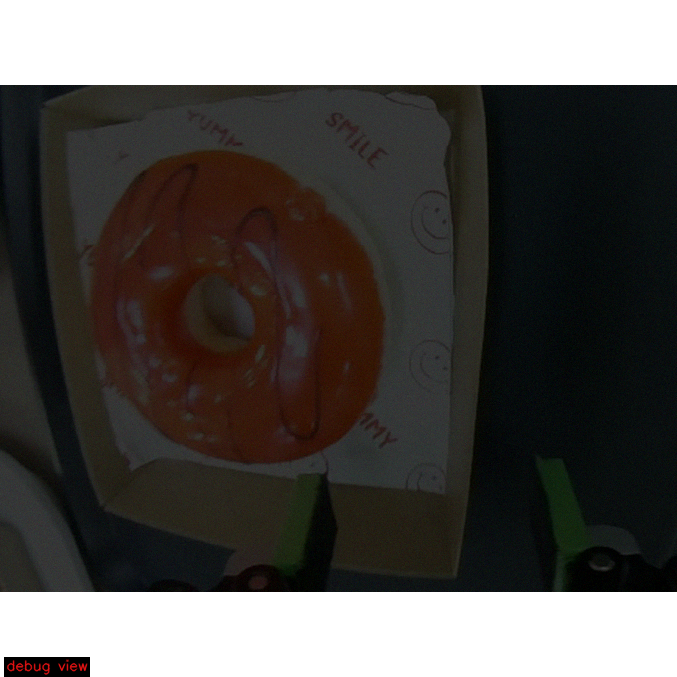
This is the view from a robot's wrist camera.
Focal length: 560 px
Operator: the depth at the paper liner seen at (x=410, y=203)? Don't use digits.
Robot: One hundred forty-eight millimetres
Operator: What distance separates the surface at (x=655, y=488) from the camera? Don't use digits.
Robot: One hundred sixty-one millimetres
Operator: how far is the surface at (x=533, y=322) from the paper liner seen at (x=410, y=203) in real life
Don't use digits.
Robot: Fifty millimetres
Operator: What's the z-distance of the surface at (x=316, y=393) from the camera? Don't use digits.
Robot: One hundred forty-six millimetres
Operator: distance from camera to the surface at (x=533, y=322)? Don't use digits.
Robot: One hundred fifty-eight millimetres
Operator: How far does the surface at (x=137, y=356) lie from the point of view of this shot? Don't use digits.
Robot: One hundred fifty-six millimetres
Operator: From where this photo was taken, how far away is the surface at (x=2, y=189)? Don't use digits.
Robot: One hundred ninety-six millimetres
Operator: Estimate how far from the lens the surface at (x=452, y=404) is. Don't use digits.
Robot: One hundred sixty-four millimetres
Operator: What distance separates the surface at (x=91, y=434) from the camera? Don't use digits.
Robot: One hundred eighty-seven millimetres
